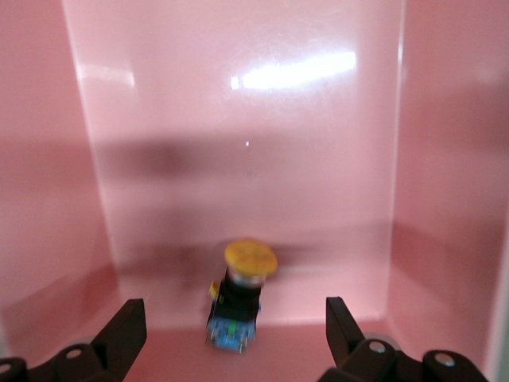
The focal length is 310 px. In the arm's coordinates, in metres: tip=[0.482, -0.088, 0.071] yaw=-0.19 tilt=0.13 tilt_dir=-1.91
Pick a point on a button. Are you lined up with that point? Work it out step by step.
Button: pixel (237, 306)
Where the gripper would land: (242, 254)
Gap right in the image ≈ -0.004 m
Gap up in the image ≈ -0.035 m
Image right, in the arm's axes = (cos(yaw), sin(yaw)) = (cos(-0.19), sin(-0.19)) = (0.982, -0.189)
Image up, in the arm's axes = (-sin(yaw), cos(yaw)) = (0.189, 0.982)
Move = gap right × image right + gap up × image up = -0.004 × (0.982, -0.189) + (-0.035) × (0.189, 0.982) = (-0.011, -0.034) m
Target = tip + move = (0.482, -0.088) + (-0.011, -0.034) = (0.471, -0.122) m
Distance to move = √((-0.011)² + (-0.034)²) = 0.036 m
Lined up (within 0.02 m)? 0.036 ≥ 0.02, so no
